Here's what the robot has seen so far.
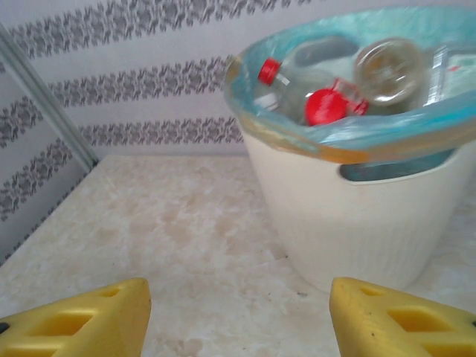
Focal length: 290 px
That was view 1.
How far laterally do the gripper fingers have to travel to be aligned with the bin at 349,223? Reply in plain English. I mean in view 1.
The horizontal offset in the image from the tool tip to the bin at 349,223 is 10.5cm right.
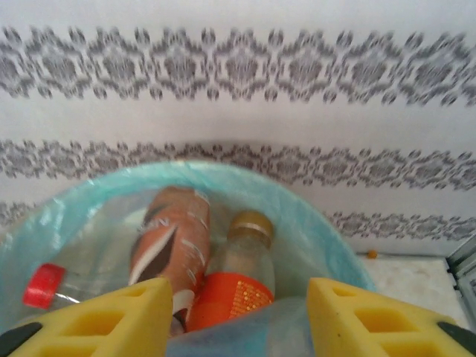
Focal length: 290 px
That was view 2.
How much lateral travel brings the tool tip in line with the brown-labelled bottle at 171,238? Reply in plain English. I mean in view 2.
The lateral move that lines the hand up with the brown-labelled bottle at 171,238 is 4.5cm left.
